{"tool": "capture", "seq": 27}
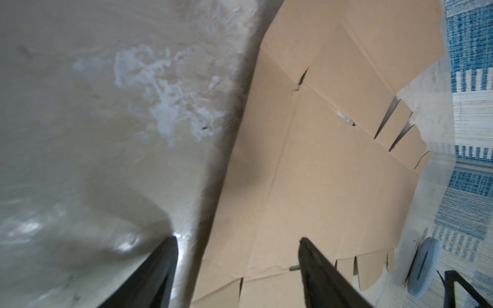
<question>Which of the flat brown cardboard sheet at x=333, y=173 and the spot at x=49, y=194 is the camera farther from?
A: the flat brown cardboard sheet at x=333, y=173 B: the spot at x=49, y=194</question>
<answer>A</answer>
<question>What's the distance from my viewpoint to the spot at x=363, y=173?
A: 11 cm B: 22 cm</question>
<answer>B</answer>
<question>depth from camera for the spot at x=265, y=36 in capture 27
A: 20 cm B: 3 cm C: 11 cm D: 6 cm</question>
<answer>C</answer>
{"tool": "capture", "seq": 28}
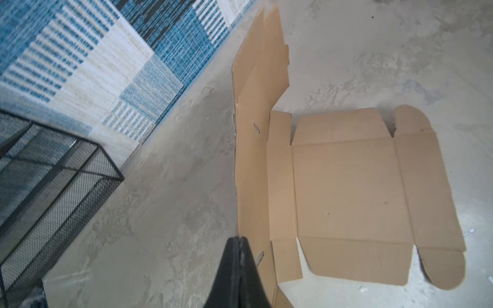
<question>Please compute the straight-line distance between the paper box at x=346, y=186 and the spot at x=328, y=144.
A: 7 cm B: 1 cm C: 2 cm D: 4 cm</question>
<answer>A</answer>
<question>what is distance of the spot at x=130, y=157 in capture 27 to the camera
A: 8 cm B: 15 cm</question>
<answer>A</answer>
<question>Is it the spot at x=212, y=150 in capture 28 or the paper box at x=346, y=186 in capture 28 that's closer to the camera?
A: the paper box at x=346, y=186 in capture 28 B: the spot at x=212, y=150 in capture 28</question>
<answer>A</answer>
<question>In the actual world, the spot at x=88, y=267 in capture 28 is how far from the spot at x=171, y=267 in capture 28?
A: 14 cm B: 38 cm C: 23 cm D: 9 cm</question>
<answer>C</answer>
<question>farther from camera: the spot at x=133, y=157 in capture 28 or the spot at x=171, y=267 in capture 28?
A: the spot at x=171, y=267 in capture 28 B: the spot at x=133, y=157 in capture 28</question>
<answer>B</answer>
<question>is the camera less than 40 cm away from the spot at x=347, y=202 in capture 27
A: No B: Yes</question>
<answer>B</answer>
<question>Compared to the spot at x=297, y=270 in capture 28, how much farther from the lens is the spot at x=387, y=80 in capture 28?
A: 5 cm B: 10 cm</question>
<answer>A</answer>
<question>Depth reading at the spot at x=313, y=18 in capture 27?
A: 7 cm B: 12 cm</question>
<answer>B</answer>
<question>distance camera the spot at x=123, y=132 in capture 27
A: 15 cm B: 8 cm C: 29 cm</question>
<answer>B</answer>
